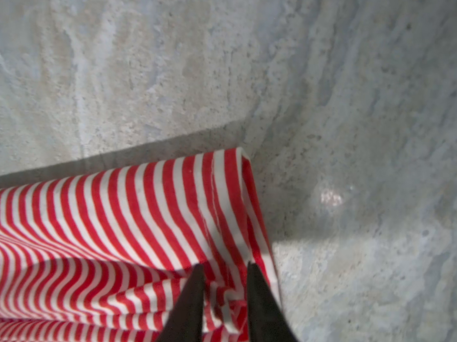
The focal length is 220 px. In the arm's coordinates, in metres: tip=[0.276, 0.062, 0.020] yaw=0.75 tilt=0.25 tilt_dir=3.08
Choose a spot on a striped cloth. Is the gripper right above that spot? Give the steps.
Striped cloth: at (59, 262)
Where the gripper would land: (220, 276)
Offset right in the picture ≈ -0.087 m
Offset up in the picture ≈ -0.010 m, ignoring height (the point only appears above the landing spot because of the viewpoint)
Picture right, in the arm's axes = (cos(yaw), sin(yaw)) = (cos(0.75), sin(0.75)) = (0.732, 0.682)
Picture up, in the arm's axes = (-sin(yaw), cos(yaw)) = (-0.682, 0.732)
Move = offset right · picture right + offset up · picture up = -0.087 · (0.732, 0.682) + (-0.010) · (-0.682, 0.732) = (-0.057, -0.067) m
Goal = tip + move = (0.276, 0.062) + (-0.057, -0.067) = (0.219, -0.005) m
Length of the move = √((-0.057)² + (-0.067)²) = 0.088 m
Lined up (within 0.02 m)? 0.088 ≥ 0.02, so no
